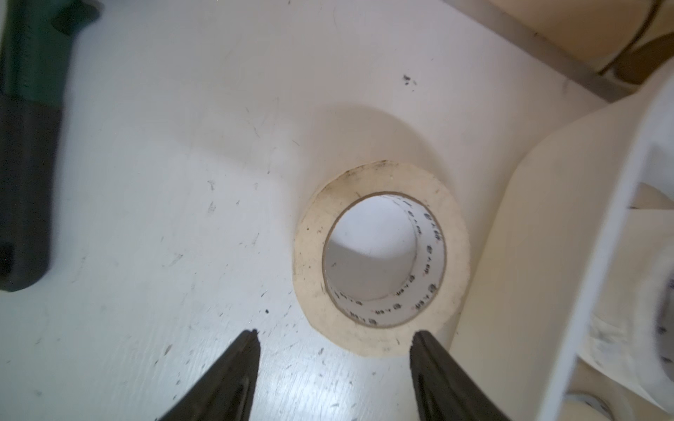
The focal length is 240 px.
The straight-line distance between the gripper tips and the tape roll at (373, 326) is 6.1 cm.
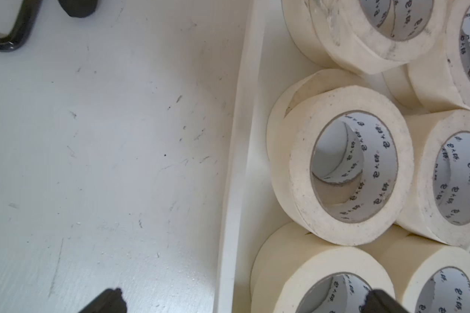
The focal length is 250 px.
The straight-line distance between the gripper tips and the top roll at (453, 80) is 22.9 cm.
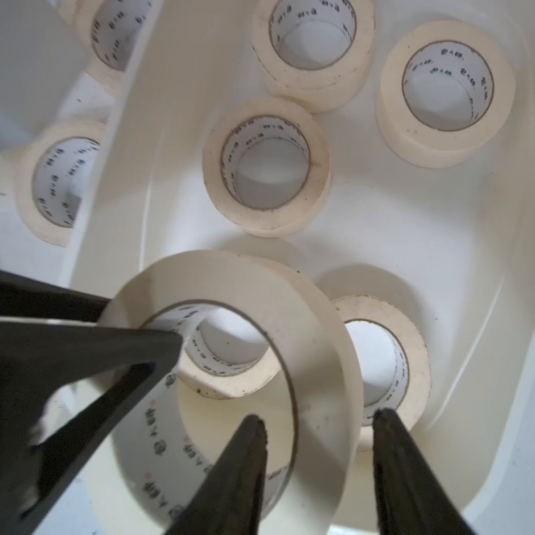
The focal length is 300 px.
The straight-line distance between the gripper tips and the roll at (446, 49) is 32.7 cm.
